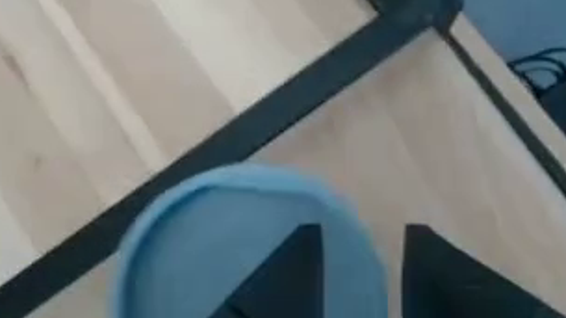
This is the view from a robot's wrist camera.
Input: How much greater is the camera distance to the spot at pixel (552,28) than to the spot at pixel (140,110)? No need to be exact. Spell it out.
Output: seventy-nine centimetres
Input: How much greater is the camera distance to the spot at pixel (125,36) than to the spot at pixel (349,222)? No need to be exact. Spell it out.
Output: twenty-three centimetres
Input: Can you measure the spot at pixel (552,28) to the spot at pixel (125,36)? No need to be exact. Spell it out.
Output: one hundred one centimetres
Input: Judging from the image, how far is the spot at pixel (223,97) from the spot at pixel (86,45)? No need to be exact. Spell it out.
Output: nine centimetres
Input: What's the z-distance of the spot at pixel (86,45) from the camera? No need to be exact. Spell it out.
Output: thirty-six centimetres
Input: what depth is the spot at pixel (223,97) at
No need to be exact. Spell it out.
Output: thirty-five centimetres
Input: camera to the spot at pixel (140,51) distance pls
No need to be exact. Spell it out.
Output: thirty-six centimetres
